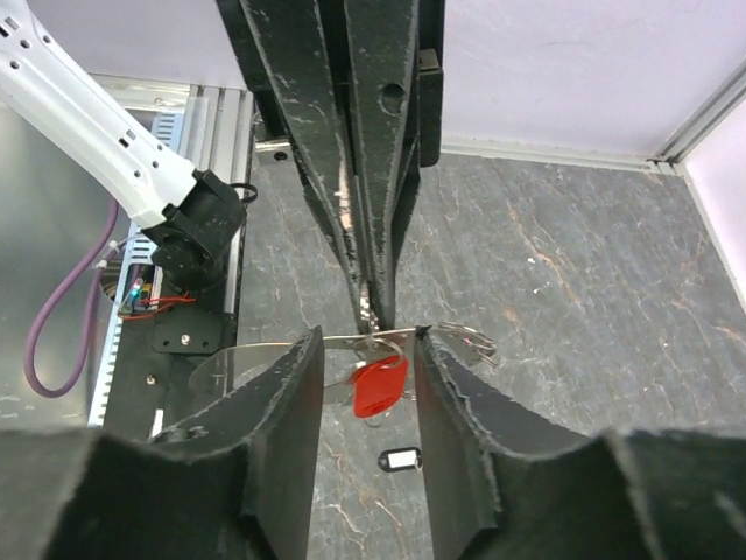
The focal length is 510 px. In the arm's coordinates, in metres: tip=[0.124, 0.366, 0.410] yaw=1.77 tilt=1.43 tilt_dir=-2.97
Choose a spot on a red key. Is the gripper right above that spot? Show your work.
Red key: at (381, 376)
Where the gripper would land: (353, 373)
Gap right in the picture ~ 0.010 m
Gap up in the picture ~ -0.001 m
Picture right, in the arm's axes = (cos(yaw), sin(yaw)) = (cos(1.77), sin(1.77)) = (-0.198, 0.980)
Picture up, in the arm's axes = (-sin(yaw), cos(yaw)) = (-0.980, -0.198)
Move = gap right * picture right + gap up * picture up = 0.010 * (-0.198, 0.980) + (-0.001) * (-0.980, -0.198) = (-0.001, 0.010) m
Goal = tip + move = (0.124, 0.366) + (-0.001, 0.010) = (0.123, 0.376) m
Distance to move = sqrt((-0.001)**2 + 0.010**2) = 0.010 m
Lined up (within 0.02 m)? 0.010 < 0.02, so yes
